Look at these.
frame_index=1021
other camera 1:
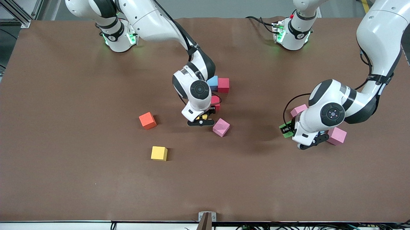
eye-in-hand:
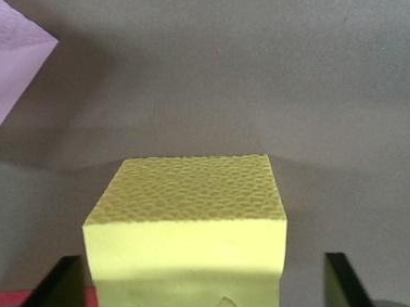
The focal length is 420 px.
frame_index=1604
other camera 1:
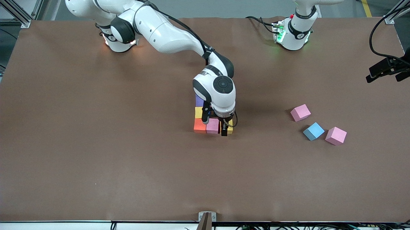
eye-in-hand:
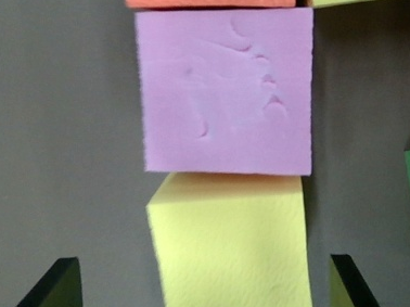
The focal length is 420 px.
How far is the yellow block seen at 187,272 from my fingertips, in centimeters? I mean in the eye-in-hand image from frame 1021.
roughly 4 centimeters
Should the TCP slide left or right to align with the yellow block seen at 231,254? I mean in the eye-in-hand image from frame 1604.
right
